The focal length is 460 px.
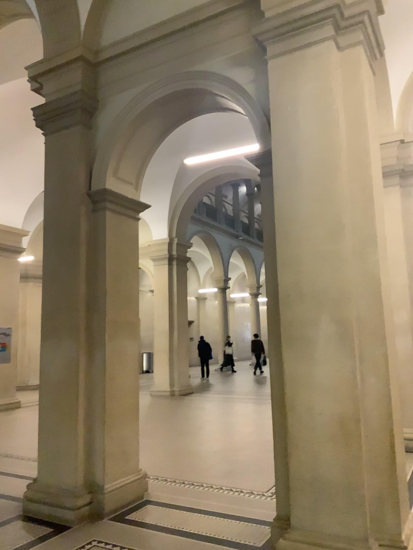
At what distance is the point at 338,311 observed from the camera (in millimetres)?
3289

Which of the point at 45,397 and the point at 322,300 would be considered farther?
the point at 45,397

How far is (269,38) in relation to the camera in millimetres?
3799

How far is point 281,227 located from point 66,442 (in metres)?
2.92

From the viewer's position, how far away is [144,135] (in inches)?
195

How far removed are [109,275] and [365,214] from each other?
2.65 meters

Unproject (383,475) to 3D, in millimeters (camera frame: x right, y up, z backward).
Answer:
(1229, -1428, -3184)

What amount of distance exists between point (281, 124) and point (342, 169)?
61 centimetres

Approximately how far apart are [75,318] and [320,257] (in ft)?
8.48

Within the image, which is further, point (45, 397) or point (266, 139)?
point (45, 397)

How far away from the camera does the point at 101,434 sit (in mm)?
4492

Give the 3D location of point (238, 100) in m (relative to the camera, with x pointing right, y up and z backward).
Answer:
(0.30, 1.52, -4.15)

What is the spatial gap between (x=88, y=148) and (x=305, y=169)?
8.20 feet

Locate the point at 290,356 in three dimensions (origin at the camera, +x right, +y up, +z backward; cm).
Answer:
(65, -67, -352)

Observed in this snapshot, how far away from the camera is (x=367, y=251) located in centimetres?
342

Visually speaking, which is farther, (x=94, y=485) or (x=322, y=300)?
(x=94, y=485)

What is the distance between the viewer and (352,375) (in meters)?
3.20

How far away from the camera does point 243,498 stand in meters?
4.42

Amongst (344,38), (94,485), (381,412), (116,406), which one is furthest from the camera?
(116,406)

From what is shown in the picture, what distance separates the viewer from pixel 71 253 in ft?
15.7

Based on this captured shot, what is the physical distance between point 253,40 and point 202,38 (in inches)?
26.3

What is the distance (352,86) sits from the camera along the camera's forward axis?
3.62 metres

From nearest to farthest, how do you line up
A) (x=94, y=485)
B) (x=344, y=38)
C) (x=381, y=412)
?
(x=381, y=412)
(x=344, y=38)
(x=94, y=485)
